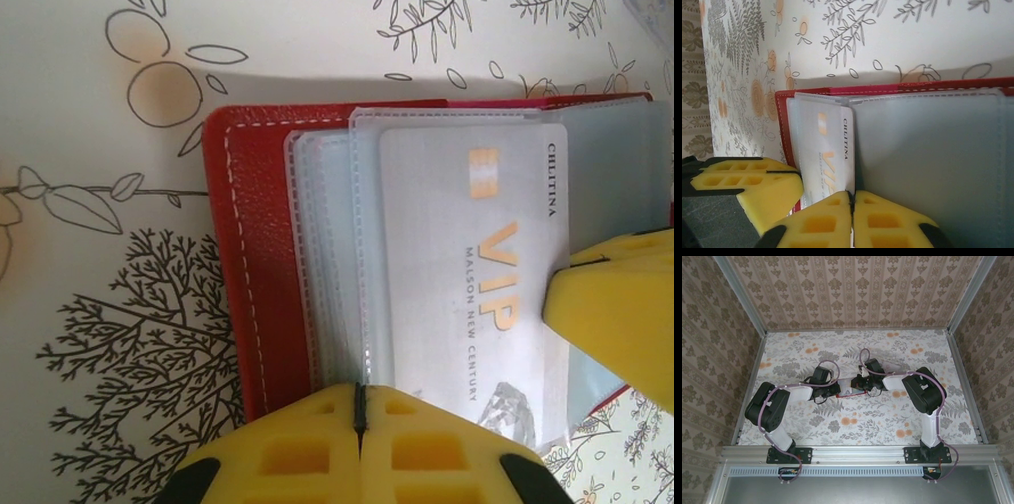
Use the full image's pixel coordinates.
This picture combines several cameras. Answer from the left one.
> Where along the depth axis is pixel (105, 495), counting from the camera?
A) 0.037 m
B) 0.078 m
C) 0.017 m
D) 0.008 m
B)
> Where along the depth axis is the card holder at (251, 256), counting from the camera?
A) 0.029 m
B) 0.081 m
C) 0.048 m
B)
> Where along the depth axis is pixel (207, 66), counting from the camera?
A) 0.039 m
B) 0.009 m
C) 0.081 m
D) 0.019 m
C)
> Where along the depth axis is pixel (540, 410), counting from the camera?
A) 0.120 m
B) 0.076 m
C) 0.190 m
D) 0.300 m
A)
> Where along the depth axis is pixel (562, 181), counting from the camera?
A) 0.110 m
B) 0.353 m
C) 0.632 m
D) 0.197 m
A)
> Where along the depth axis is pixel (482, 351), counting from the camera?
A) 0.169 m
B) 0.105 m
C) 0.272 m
B)
